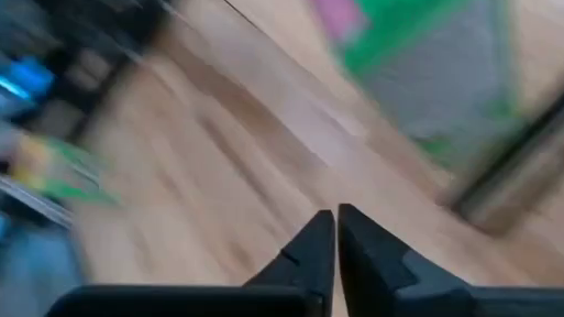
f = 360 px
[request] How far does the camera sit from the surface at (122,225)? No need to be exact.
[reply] About 60 centimetres
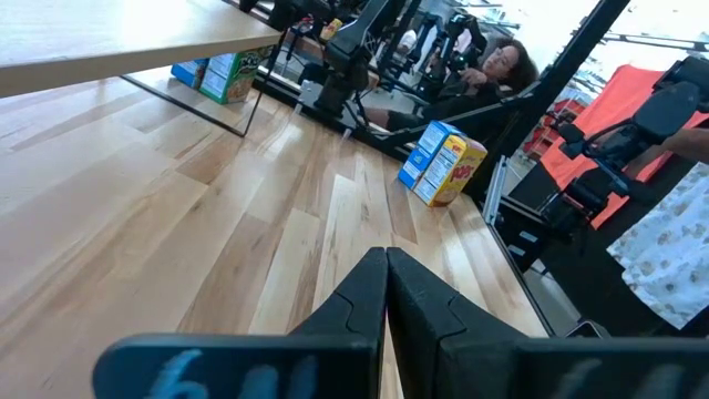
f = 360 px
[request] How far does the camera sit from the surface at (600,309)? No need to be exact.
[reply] About 258 centimetres
